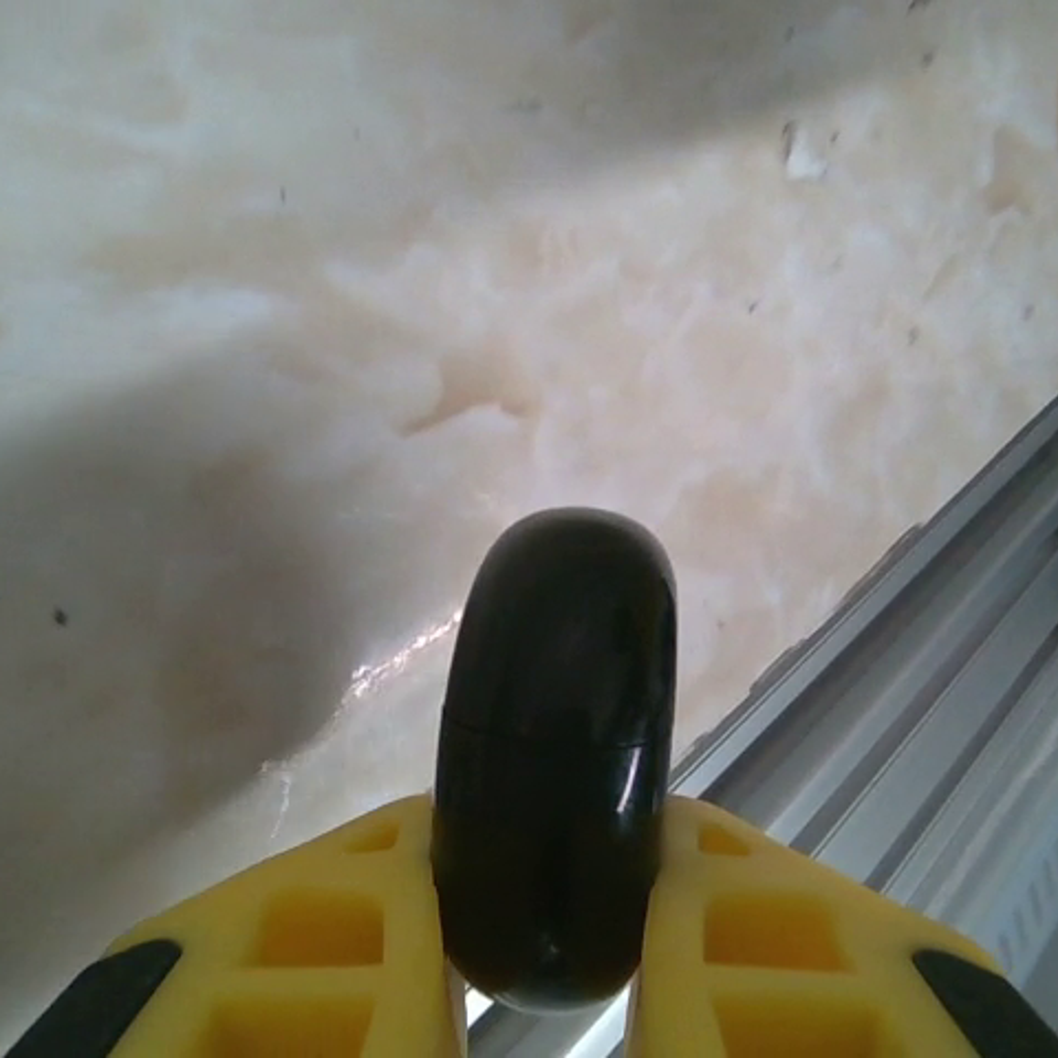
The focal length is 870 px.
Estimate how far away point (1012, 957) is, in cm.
27.2
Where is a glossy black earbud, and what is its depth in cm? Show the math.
Location: (560, 693)
Edge pixels: (526, 1007), (581, 510)
Span in pixels = sqrt((581 - 526)^2 + (1007 - 510)^2) = 500 px
Physical span ≈ 4.3 cm
Distance from the camera = focal length * physical span / span in pixels = 870 * 4.3 / 500 = 7.5 cm
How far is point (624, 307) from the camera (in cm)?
16.5
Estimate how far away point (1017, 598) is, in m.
0.27
